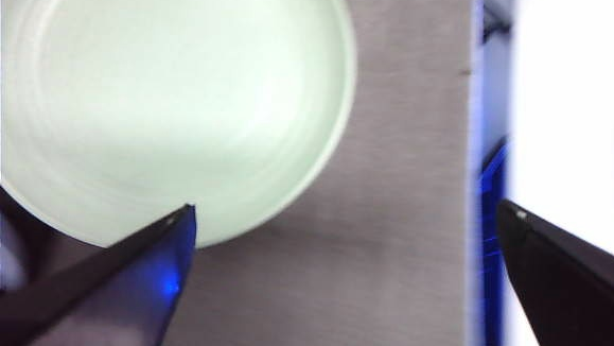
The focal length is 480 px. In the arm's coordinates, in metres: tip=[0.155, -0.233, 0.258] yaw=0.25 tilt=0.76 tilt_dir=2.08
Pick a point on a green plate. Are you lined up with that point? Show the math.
Green plate: pixel (169, 62)
Where the gripper would land if lowered straight down: (428, 273)
Gap right in the picture ≈ -0.111 m
Gap up in the picture ≈ 0.096 m
Picture right, in the arm's axes = (cos(yaw), sin(yaw)) = (cos(0.25), sin(0.25)) = (0.969, 0.247)
Picture up, in the arm's axes = (-sin(yaw), cos(yaw)) = (-0.247, 0.969)
Move = gap right × picture right + gap up × picture up = -0.111 × (0.969, 0.247) + 0.096 × (-0.247, 0.969) = (-0.131, 0.066) m
Target = tip + move = (0.155, -0.233) + (-0.131, 0.066) = (0.024, -0.167) m
Length of the move = √((-0.131)² + 0.066²) = 0.147 m
Lined up (within 0.02 m)? 0.147 ≥ 0.02, so no
